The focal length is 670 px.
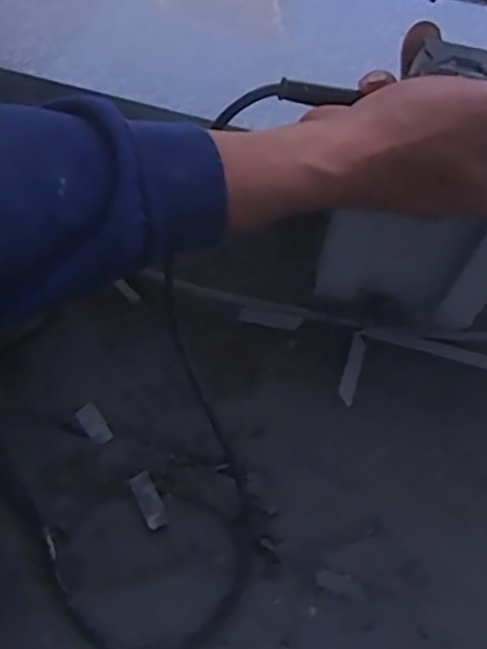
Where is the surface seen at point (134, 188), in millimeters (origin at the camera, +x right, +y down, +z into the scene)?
(-47, -58, 279)

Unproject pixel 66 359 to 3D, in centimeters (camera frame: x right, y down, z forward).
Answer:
(-16.4, 3.2, 60.3)

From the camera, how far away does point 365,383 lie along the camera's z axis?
23.42 inches

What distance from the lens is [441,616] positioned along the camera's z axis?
519 mm

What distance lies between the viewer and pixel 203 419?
582 mm

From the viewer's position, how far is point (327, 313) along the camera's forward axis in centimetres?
63.0

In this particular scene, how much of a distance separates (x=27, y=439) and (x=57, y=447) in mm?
27

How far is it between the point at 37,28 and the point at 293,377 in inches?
14.75

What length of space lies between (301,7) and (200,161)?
12.76 inches

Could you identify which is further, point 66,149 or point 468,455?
point 468,455

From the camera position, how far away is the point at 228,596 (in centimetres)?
52.5

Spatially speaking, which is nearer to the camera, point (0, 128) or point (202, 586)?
point (0, 128)

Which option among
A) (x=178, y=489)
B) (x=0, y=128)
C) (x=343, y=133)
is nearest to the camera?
(x=0, y=128)

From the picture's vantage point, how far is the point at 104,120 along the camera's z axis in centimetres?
29.1

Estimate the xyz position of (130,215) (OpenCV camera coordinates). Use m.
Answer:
(-0.049, -0.047, 0.279)

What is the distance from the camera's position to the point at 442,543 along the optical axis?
54.3cm

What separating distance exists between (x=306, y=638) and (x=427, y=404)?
21.1cm

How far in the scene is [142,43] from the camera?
53.8 cm

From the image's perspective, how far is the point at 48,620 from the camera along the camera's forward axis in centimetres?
49.6

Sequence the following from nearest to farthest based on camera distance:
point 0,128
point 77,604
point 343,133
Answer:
point 0,128 < point 343,133 < point 77,604

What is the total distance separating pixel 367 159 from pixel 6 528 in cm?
40.5

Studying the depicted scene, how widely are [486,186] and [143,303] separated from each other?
37.8 cm

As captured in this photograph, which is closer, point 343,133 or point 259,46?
point 343,133
